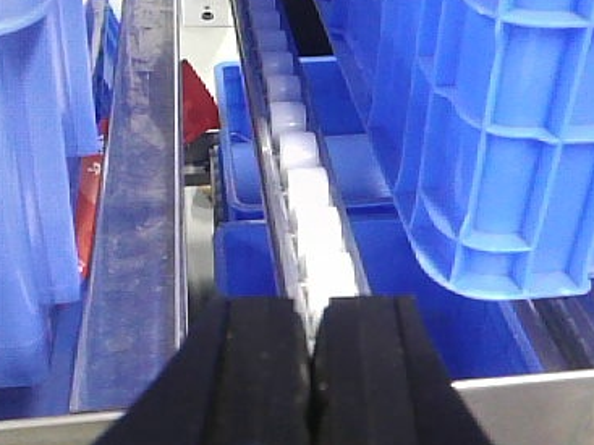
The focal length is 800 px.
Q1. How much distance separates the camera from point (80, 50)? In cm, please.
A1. The camera is 32.3 centimeters from point (80, 50).

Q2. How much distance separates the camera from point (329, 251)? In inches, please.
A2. The camera is 14.1 inches from point (329, 251).

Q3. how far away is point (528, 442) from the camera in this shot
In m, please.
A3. Its depth is about 0.310 meters.

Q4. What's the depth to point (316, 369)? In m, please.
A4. Roughly 0.099 meters.

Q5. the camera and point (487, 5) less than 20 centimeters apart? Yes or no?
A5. no

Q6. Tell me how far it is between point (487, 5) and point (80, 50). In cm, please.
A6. 16.3 centimeters

